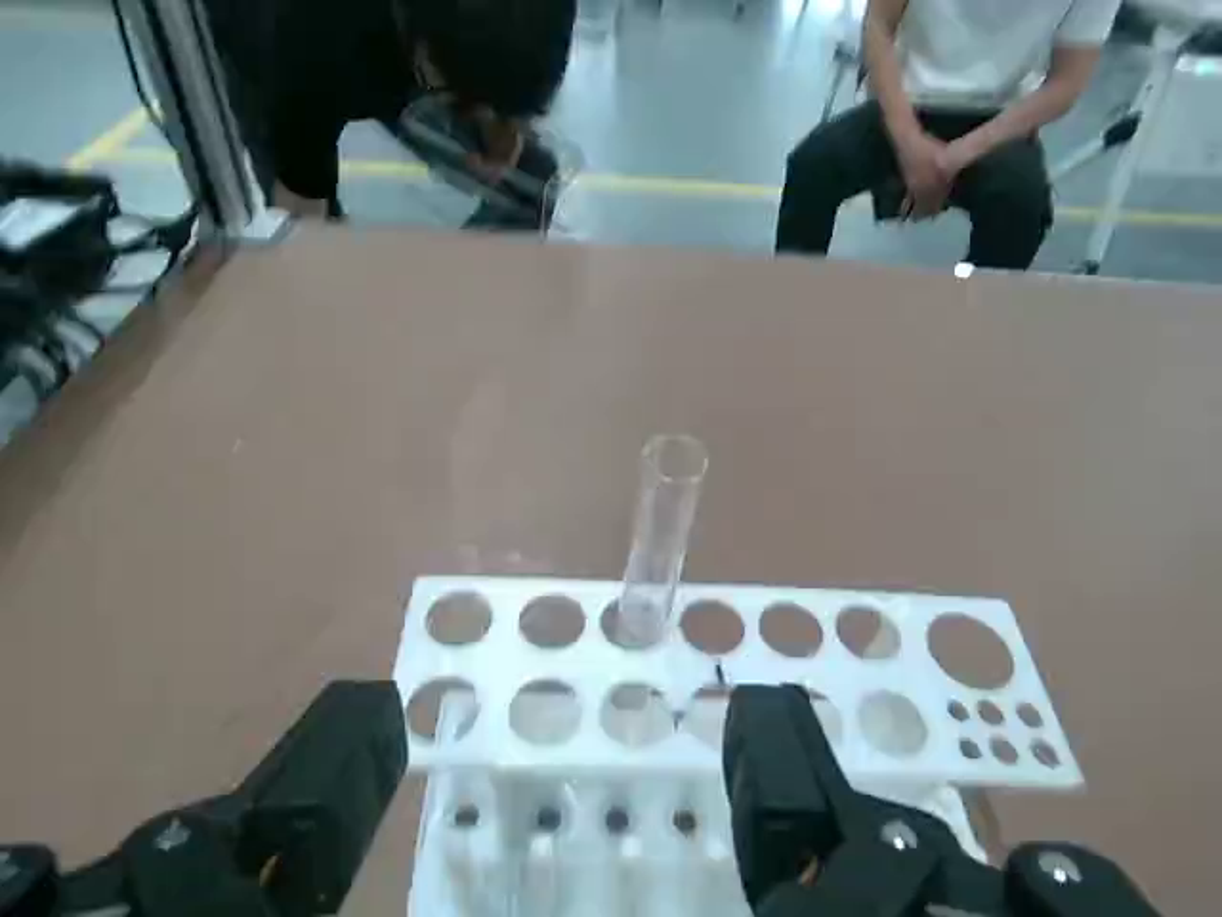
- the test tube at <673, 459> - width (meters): 0.015
